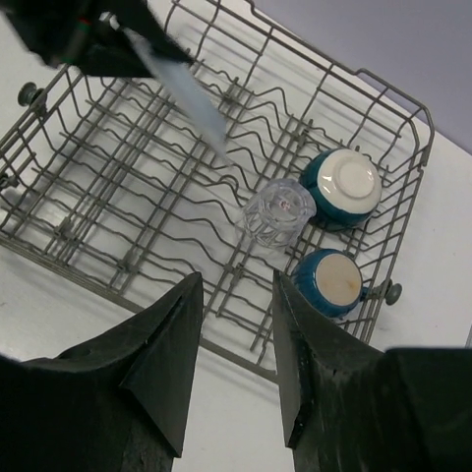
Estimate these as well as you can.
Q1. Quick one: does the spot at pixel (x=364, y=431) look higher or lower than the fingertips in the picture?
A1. In the picture, the spot at pixel (x=364, y=431) appears lower than the fingertips.

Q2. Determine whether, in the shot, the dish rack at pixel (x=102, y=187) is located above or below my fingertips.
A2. In the shot, the dish rack at pixel (x=102, y=187) is above the fingertips.

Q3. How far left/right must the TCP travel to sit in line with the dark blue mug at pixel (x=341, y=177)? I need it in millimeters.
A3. Close to 122 mm right.

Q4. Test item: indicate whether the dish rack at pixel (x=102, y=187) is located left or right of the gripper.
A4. Left, I think.

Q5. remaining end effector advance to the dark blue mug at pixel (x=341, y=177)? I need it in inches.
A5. About 12 in, forward only.

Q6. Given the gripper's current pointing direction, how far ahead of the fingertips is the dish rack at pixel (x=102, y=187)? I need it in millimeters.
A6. Estimated 275 mm.

